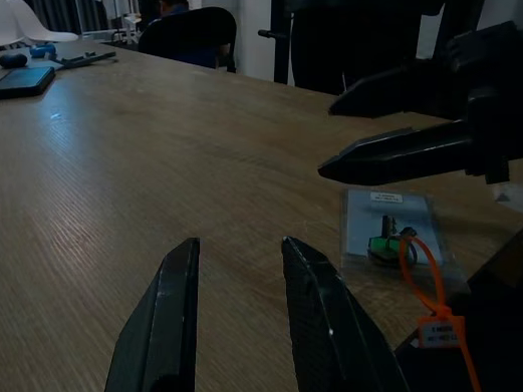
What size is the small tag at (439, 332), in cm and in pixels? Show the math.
Real span ≈ 1.4 cm
Endpoints: (439, 317), (439, 347)
Span in the image = 347 − 317 = 30 px
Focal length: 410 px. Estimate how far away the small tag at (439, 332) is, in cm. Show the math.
Distance from the camera = focal length × real span / span in the image = 410 × 1.4 / 30 = 19.1 cm
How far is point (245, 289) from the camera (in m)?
0.228
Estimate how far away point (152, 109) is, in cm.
54.3
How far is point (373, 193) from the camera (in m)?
0.317
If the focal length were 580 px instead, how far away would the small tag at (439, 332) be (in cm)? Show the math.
Distance from the camera = focal length × real span / span in the image = 580 × 1.4 / 30 = 27.1 cm
